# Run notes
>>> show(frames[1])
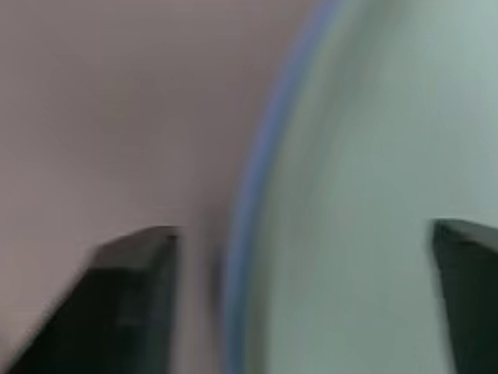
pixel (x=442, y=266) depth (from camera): 10.2cm
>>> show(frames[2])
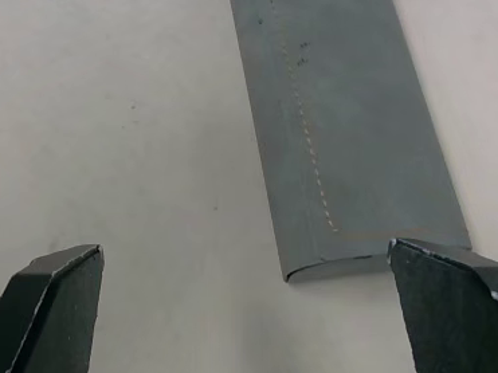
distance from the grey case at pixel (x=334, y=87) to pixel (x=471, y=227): 6.9cm
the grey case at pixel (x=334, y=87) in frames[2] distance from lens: 19.1cm
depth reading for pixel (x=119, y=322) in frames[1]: 7.4cm
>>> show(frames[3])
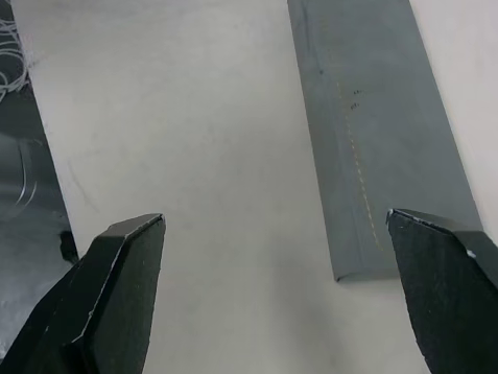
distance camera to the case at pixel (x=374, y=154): 17.0cm
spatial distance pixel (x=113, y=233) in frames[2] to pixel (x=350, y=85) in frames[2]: 9.8cm
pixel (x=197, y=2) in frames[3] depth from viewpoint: 22.0cm
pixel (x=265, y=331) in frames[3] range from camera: 15.9cm
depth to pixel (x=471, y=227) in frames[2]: 19.6cm
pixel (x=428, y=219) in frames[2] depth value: 17.8cm
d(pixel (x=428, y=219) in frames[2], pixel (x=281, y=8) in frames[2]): 9.4cm
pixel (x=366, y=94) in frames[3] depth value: 18.1cm
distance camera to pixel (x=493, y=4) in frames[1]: 14.9cm
